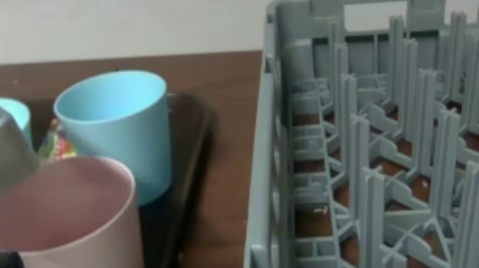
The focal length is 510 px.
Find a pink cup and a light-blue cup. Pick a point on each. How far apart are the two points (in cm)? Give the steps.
Pink cup: at (63, 220), depth ≈ 29.4 cm
Light-blue cup: at (114, 120), depth ≈ 32.7 cm
Offset in the image plane ≈ 6.1 cm
Depth offset = 32.7 - 29.4 = 3.3 cm
Straight-line distance = sqrt(offset in the image plane^2 + depth offset^2) = sqrt(6.1^2 + 3.3^2) = 6.9 cm
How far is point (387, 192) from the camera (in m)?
0.354
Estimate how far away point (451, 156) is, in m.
0.315
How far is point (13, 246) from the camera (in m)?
0.261
